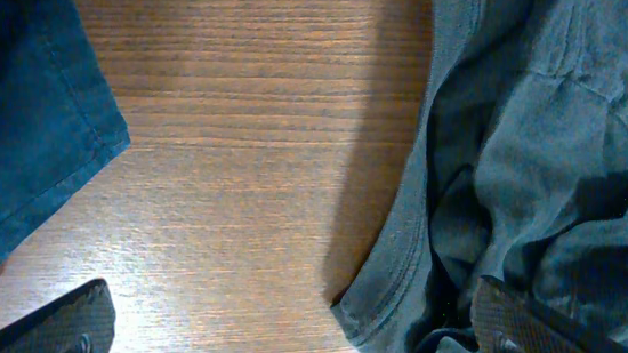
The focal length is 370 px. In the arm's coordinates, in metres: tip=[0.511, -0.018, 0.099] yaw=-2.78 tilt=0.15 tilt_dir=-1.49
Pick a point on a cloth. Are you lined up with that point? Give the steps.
Cloth: at (526, 207)
Where the gripper would land: (286, 170)
Gap right in the picture ≈ 0.124 m
Gap up in the picture ≈ -0.016 m
Picture right, in the arm's axes = (cos(yaw), sin(yaw)) = (cos(-2.78), sin(-2.78)) = (-0.935, -0.354)
Picture up, in the arm's axes = (-sin(yaw), cos(yaw)) = (0.354, -0.935)
Move = gap right × picture right + gap up × picture up = 0.124 × (-0.935, -0.354) + (-0.016) × (0.354, -0.935) = (-0.122, -0.029) m
Goal = tip + move = (0.511, -0.018) + (-0.122, -0.029) = (0.389, -0.047) m
Distance to move = √((-0.122)² + (-0.029)²) = 0.125 m
Lined up (within 0.02 m)? 0.125 ≥ 0.02, so no
